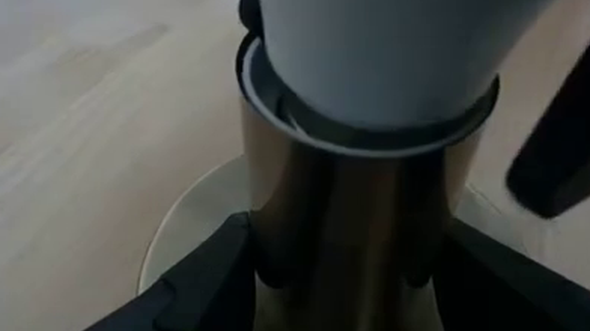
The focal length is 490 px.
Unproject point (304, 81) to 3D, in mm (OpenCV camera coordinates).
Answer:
(1, -12, 68)

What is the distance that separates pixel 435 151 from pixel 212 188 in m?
0.094

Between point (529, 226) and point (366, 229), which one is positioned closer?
point (366, 229)

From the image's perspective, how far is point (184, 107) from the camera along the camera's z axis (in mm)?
195

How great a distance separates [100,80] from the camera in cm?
20.7

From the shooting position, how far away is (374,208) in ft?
0.249

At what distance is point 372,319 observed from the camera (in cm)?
10.6

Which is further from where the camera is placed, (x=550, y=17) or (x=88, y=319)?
(x=550, y=17)

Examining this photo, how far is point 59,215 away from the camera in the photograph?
0.524 feet

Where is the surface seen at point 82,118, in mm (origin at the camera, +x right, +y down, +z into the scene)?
(-83, -19, 190)

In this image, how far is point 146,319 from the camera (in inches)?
2.48

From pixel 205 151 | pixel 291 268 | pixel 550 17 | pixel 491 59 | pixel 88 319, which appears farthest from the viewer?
pixel 550 17

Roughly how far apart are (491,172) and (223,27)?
14.2cm

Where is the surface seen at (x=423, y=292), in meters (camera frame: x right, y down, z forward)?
(0.030, 0.029, 0.112)

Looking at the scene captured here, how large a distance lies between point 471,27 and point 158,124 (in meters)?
0.151

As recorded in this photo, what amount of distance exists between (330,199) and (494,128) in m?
0.138

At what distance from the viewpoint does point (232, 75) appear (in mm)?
211

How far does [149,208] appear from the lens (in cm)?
16.1

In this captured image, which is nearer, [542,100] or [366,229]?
[366,229]

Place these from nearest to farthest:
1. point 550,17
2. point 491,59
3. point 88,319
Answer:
point 491,59 → point 88,319 → point 550,17

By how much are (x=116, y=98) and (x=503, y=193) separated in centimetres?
15.3

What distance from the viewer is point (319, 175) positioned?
0.238ft
